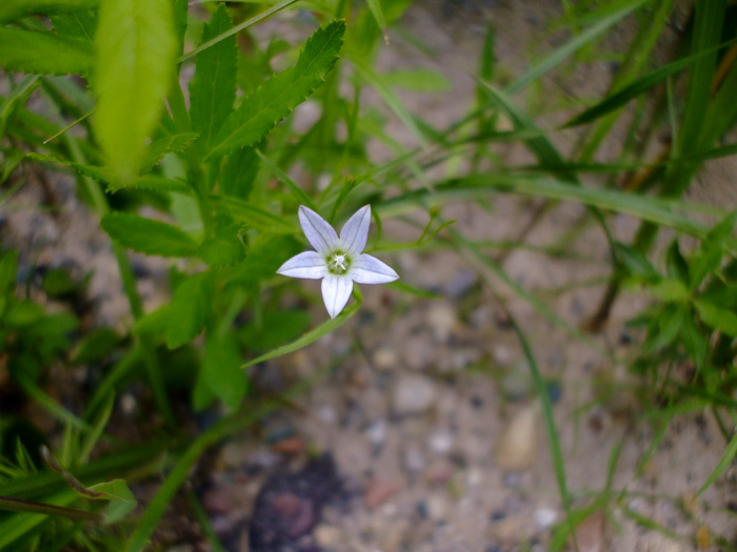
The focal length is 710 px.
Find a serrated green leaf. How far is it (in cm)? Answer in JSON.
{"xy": [108, 176], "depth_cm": 8.7}
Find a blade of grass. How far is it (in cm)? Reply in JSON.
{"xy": [312, 333], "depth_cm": 9.5}
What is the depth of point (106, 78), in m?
0.06
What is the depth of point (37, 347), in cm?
13.5
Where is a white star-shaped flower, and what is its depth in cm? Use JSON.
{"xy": [337, 258], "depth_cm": 9.9}
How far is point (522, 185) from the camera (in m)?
0.14
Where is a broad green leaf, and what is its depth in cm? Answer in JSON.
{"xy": [214, 80], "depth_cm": 9.6}
